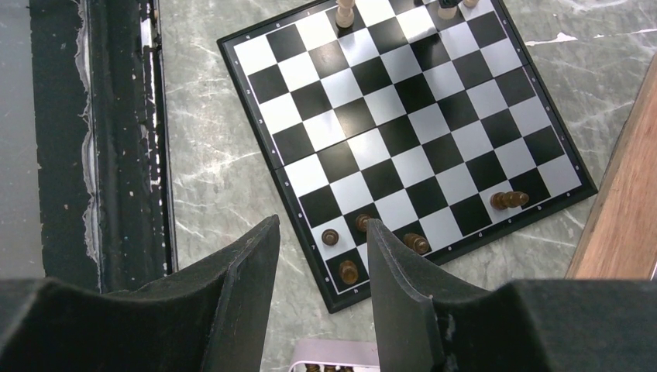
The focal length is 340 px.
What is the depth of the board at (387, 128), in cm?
33.3
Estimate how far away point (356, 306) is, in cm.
32.0
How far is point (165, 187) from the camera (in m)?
0.328
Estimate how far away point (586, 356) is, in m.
0.029
